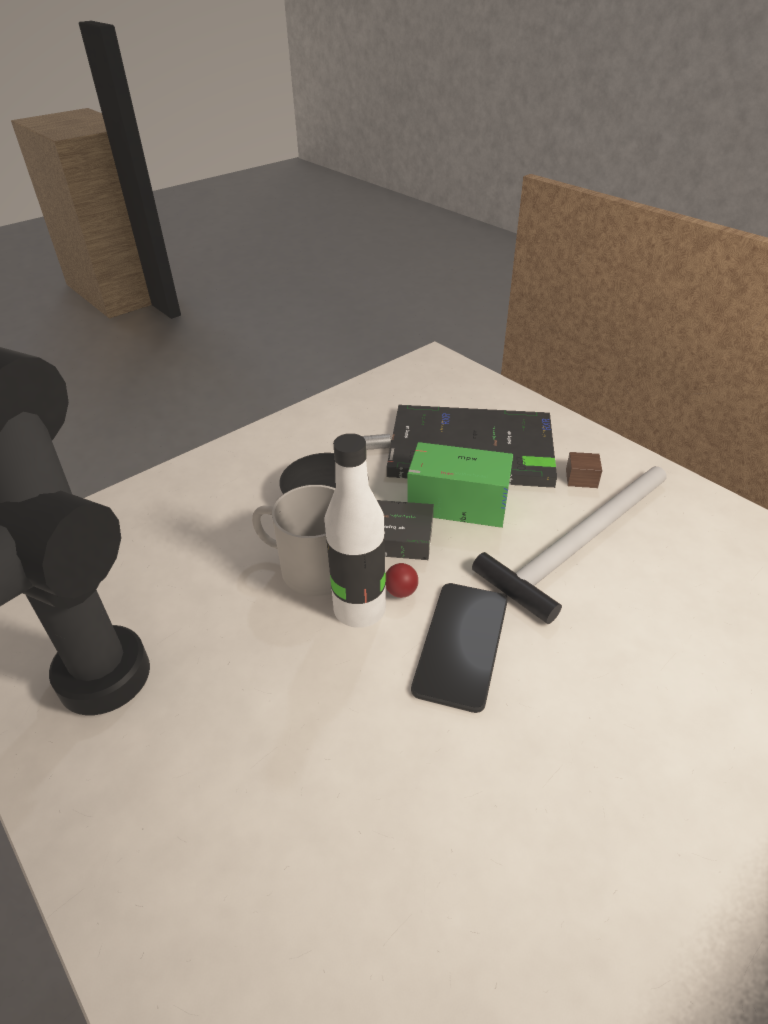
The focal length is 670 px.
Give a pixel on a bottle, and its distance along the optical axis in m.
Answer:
(355, 538), 0.655 m

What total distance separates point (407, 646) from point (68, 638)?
0.34 meters

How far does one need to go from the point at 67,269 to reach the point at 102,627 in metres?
3.38

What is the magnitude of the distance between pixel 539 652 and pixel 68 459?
217.2 centimetres

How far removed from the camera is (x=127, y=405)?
2.68 m

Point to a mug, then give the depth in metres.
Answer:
[298,550], 0.736 metres

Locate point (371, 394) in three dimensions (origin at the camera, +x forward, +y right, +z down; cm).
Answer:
(110.8, -2.1, -19.4)

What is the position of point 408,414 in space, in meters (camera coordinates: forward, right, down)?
(1.030, 0.038, -0.150)

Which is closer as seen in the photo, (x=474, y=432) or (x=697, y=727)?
(x=697, y=727)

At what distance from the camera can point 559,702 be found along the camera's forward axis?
0.67 metres

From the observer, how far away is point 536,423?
3.301ft

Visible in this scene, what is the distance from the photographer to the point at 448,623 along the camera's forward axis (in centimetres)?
73.9

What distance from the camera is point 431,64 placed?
3968mm

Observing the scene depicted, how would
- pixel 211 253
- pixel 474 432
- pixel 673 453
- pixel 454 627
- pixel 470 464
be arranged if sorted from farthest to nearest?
pixel 211 253 > pixel 673 453 > pixel 474 432 > pixel 470 464 > pixel 454 627

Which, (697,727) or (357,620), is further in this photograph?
(357,620)

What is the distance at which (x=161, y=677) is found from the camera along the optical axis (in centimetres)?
70.2

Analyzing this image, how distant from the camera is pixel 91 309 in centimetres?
334.7

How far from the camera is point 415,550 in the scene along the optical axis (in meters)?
0.81

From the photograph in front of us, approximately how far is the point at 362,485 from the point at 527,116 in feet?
12.32
